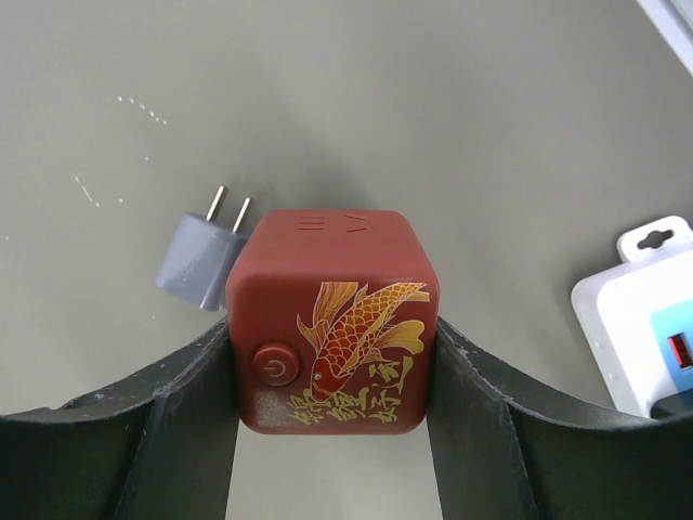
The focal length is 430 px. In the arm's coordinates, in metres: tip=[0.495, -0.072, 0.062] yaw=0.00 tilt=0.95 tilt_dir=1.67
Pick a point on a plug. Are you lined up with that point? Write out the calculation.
Plug: pixel (203, 251)
Where the gripper would land if lowered straight down: (335, 321)
Offset right in the image ≈ -0.054 m
Offset up in the image ≈ 0.026 m
Image right, in the arm's axes = (cos(yaw), sin(yaw)) = (cos(0.00), sin(0.00)) = (1.000, 0.000)
Image up, in the arm's axes = (-sin(yaw), cos(yaw)) = (0.000, 1.000)
Move = offset right × image right + offset up × image up = -0.054 × (1.000, 0.000) + 0.026 × (0.000, 1.000) = (-0.054, 0.026) m
Target = tip + move = (0.495, -0.072) + (-0.054, 0.026) = (0.441, -0.046) m
Distance to move = √((-0.054)² + 0.026²) = 0.060 m
Lined up (within 0.02 m)? 0.060 ≥ 0.02, so no
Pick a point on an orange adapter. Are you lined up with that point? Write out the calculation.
Orange adapter: pixel (332, 291)
Where the gripper would land if lowered straight down: (335, 321)
Offset right in the image ≈ 0.006 m
Offset up in the image ≈ 0.011 m
Image right, in the arm's axes = (cos(yaw), sin(yaw)) = (cos(0.00), sin(0.00)) = (1.000, 0.000)
Image up, in the arm's axes = (-sin(yaw), cos(yaw)) = (0.000, 1.000)
Move = offset right × image right + offset up × image up = 0.006 × (1.000, 0.000) + 0.011 × (0.000, 1.000) = (0.006, 0.011) m
Target = tip + move = (0.495, -0.072) + (0.006, 0.011) = (0.501, -0.061) m
Distance to move = √(0.006² + 0.011²) = 0.013 m
Lined up (within 0.02 m)? 0.013 < 0.02, so yes
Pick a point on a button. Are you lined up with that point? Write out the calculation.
Button: pixel (275, 360)
Where the gripper would land if lowered straight down: (335, 321)
Offset right in the image ≈ -0.010 m
Offset up in the image ≈ -0.007 m
Image right, in the arm's axes = (cos(yaw), sin(yaw)) = (cos(0.00), sin(0.00)) = (1.000, 0.000)
Image up, in the arm's axes = (-sin(yaw), cos(yaw)) = (0.000, 1.000)
Move = offset right × image right + offset up × image up = -0.010 × (1.000, 0.000) + (-0.007) × (0.000, 1.000) = (-0.010, -0.007) m
Target = tip + move = (0.495, -0.072) + (-0.010, -0.007) = (0.485, -0.079) m
Distance to move = √((-0.010)² + (-0.007)²) = 0.012 m
Lined up (within 0.02 m)? 0.012 < 0.02, so yes
